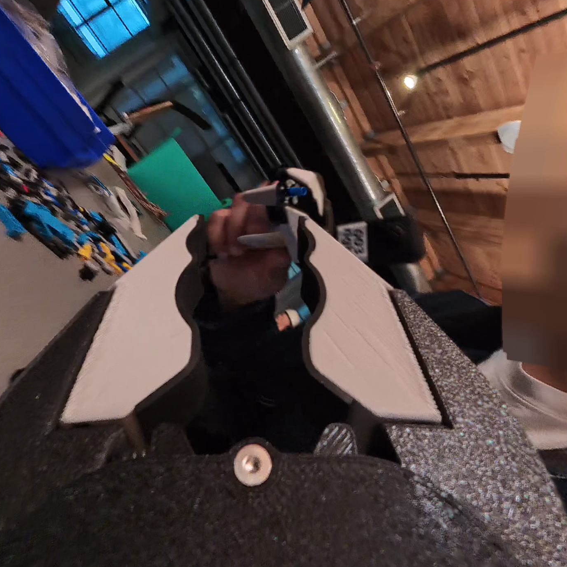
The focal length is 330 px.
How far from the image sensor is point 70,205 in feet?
1.469

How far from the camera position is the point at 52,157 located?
1.367ft

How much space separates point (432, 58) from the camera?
3.015 metres

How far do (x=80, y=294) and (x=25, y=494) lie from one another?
30.7 cm

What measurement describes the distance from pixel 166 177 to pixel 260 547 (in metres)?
1.513

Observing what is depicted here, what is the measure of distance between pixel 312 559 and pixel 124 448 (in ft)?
0.118

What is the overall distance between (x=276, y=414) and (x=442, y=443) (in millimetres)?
385

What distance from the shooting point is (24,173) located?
37.2 cm

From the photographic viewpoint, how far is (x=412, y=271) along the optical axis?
4551 mm

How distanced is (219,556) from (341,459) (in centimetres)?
2.2

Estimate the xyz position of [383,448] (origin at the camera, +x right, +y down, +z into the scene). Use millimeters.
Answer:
(18, 30, 68)

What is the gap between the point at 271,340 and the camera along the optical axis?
1.493 ft

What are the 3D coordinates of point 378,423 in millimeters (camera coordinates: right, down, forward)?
(17, 26, 67)

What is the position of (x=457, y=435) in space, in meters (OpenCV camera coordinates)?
(0.030, 0.026, 0.065)

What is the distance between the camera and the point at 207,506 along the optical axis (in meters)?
0.050

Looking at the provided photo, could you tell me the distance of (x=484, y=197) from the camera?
3.728m

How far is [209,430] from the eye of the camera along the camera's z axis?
1.099 feet

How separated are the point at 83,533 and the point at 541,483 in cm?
7.0
